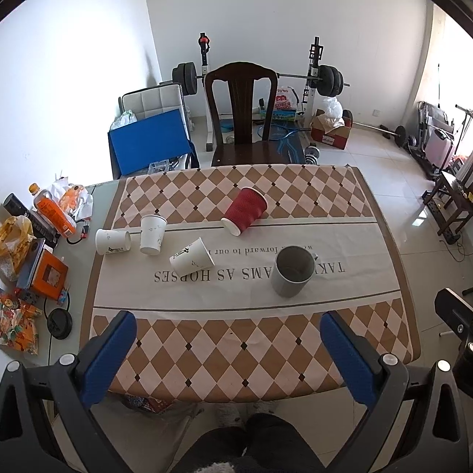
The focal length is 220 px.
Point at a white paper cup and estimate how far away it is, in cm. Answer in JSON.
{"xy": [193, 258], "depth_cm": 49.8}
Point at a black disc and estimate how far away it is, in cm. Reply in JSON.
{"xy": [189, 71], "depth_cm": 142.5}
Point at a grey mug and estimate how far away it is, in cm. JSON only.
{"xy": [294, 265], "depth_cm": 48.0}
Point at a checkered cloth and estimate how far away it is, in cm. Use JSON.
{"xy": [242, 360], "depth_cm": 43.2}
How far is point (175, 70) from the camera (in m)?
1.421
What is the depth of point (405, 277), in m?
0.489
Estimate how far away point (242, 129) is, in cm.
125.7
